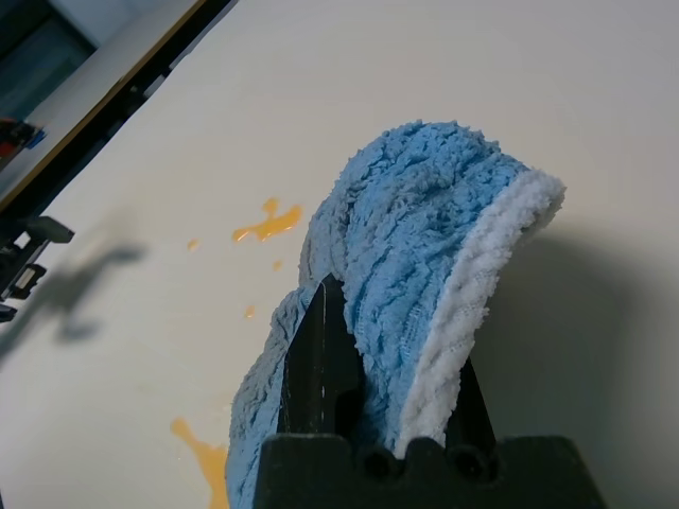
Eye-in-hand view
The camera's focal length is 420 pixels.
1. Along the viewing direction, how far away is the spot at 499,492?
0.057 m
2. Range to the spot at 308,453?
0.062 m
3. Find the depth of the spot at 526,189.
0.090 m
